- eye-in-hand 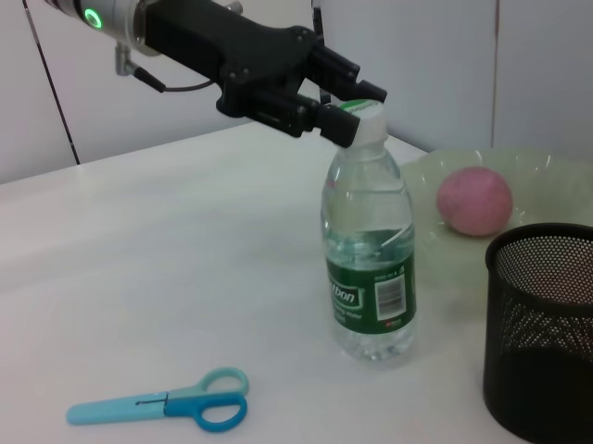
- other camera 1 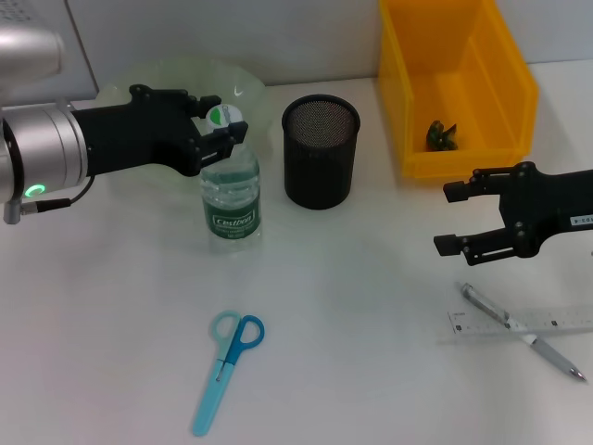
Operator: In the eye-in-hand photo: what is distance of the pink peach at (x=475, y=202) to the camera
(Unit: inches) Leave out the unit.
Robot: 19.6
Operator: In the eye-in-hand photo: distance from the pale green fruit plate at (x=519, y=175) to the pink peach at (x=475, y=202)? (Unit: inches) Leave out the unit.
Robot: 3.1
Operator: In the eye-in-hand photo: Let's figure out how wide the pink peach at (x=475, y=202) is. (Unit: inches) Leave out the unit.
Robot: 2.6
